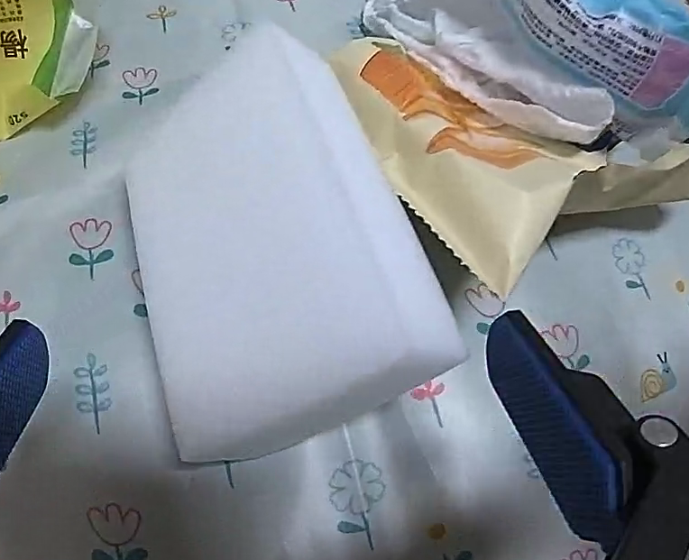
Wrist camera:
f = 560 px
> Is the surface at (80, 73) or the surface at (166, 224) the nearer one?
The surface at (166, 224).
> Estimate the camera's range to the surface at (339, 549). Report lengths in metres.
0.144 m.
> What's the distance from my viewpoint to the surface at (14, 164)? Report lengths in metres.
0.181 m.
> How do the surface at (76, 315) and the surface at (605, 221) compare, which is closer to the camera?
The surface at (76, 315).
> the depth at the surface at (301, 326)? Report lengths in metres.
0.117 m.
